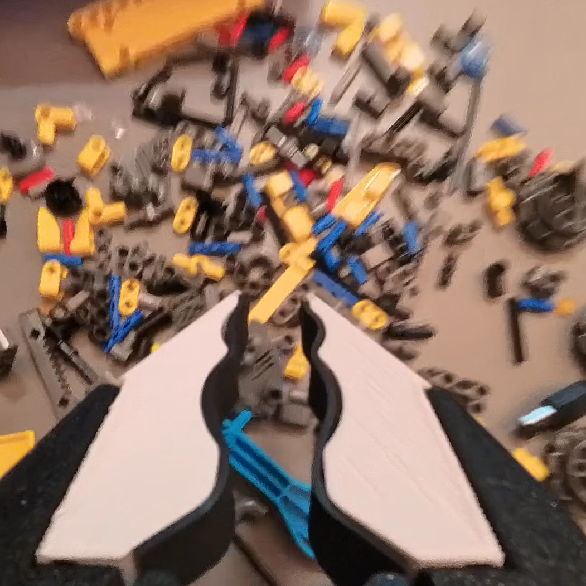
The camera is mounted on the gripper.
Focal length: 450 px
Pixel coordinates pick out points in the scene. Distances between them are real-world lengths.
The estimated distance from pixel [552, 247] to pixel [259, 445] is 17cm.
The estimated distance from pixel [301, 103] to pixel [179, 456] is 20cm.
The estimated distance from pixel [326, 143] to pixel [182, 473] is 18cm.
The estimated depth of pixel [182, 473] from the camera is 7cm.
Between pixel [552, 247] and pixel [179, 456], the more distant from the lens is pixel [552, 247].
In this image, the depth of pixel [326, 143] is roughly 22cm.
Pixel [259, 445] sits 19cm from the camera.
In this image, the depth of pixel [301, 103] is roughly 23cm.
